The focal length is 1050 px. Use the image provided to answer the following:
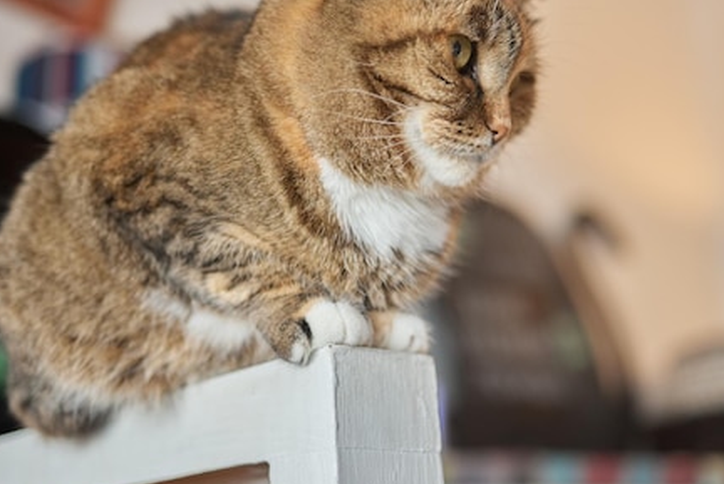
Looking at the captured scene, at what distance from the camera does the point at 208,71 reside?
0.68 metres

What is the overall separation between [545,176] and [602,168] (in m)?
0.20

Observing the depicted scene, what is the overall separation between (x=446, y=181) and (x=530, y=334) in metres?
1.50

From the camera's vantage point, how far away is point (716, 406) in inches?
80.0

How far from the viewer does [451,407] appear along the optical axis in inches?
72.4

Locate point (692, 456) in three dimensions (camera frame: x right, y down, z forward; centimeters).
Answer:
(64, 42, 202)

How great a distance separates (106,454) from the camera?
25.2 inches

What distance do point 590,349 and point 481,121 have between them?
162 cm

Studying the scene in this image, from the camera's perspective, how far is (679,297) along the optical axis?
8.45 ft

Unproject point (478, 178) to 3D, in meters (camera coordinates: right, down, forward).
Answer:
(0.07, -0.04, 0.66)

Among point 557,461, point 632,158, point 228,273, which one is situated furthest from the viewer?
point 632,158

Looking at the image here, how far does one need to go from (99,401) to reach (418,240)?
231 mm

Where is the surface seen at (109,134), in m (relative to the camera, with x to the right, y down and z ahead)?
(-0.16, -0.07, 0.69)

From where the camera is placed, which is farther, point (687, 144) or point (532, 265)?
point (687, 144)

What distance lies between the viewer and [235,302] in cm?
60

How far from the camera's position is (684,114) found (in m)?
2.75

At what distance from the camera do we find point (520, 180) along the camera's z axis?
7.57ft

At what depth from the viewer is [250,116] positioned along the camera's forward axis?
24.6 inches

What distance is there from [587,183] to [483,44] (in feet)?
6.14

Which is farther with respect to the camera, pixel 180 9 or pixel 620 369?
pixel 620 369

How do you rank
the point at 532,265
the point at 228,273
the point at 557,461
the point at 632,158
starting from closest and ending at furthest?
the point at 228,273 → the point at 557,461 → the point at 532,265 → the point at 632,158

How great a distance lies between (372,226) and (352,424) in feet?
0.61

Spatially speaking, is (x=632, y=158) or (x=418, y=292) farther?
(x=632, y=158)
